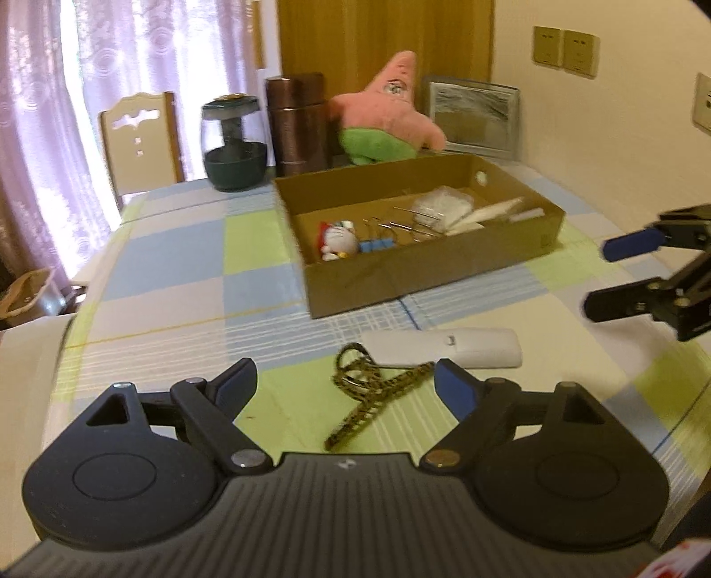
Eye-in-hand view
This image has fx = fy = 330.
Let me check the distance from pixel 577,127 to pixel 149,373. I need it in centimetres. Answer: Around 76.7 centimeters, point to point.
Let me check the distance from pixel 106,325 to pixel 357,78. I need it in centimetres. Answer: Around 61.2 centimeters, point to point.
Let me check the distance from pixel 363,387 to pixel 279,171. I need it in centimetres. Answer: Around 46.4 centimeters, point to point.
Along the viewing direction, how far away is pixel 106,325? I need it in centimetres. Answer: Its depth is about 30.3 centimeters.
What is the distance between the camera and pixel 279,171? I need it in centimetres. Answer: Estimated at 57.8 centimeters.
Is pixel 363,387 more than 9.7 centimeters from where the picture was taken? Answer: Yes
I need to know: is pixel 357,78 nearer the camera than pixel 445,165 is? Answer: No
